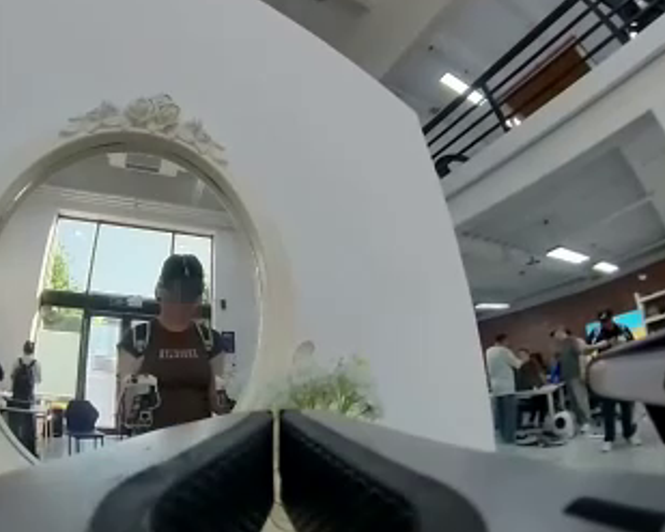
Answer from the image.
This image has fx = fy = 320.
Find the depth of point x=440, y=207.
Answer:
Its depth is about 104.0 cm.
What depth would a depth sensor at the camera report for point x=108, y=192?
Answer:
The camera is 46.3 cm from point x=108, y=192.
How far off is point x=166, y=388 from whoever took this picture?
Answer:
It's roughly 42.9 cm from the lens.
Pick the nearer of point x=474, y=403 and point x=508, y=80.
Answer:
Point x=474, y=403, it seems.
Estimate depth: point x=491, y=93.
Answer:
Point x=491, y=93 sits about 280.1 cm away.
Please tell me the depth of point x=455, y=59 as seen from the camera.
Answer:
Approximately 412.5 cm.
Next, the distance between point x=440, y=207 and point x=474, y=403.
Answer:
approx 58.8 cm
